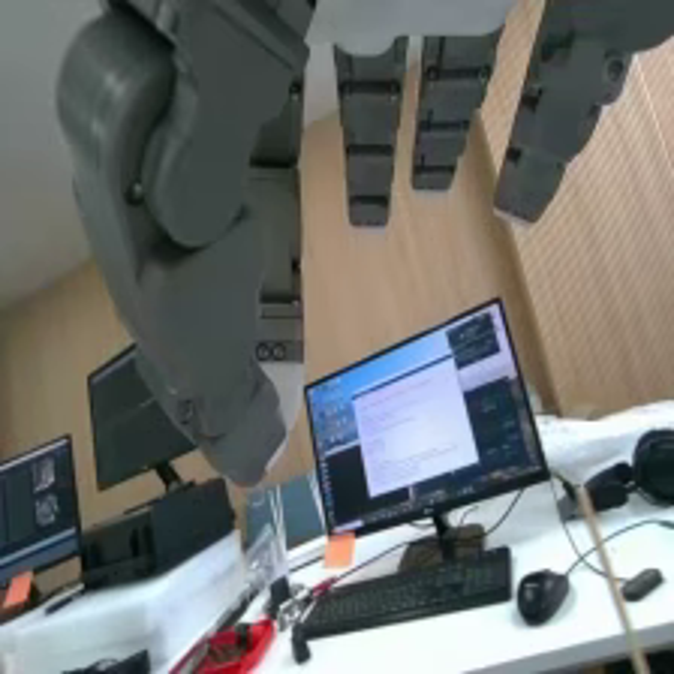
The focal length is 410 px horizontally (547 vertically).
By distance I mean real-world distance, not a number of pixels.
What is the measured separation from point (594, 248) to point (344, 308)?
60.16 inches

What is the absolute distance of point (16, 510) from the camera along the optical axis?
57.02 inches

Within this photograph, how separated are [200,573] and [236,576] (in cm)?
16.2

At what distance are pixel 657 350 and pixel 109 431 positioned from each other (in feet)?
8.496

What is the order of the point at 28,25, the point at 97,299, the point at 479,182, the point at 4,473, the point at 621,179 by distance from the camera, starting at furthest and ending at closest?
the point at 97,299 → the point at 479,182 → the point at 621,179 → the point at 28,25 → the point at 4,473

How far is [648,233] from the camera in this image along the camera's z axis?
2.208m

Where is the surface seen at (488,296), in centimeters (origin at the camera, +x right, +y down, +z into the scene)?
(94.4, -18.9, 263.7)

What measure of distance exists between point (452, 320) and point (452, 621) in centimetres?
50.6

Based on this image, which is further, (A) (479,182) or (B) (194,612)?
(A) (479,182)

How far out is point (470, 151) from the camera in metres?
2.688

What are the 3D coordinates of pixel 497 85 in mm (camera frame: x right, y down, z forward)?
(923, -1110, 2415)

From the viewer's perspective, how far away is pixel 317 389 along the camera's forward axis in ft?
3.704

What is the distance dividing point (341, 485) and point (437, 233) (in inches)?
77.24

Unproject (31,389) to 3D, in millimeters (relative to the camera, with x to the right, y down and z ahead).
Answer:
(-2564, 338, 3382)

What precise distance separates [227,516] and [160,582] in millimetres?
286

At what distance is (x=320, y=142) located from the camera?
2.988 metres

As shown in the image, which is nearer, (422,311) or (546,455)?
(546,455)

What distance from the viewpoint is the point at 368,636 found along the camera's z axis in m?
0.766

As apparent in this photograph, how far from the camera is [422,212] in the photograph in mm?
2764

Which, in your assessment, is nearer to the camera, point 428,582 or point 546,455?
point 428,582

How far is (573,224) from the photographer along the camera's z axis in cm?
229.4

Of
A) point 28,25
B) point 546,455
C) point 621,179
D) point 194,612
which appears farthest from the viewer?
point 621,179

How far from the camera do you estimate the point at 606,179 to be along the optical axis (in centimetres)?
227.1
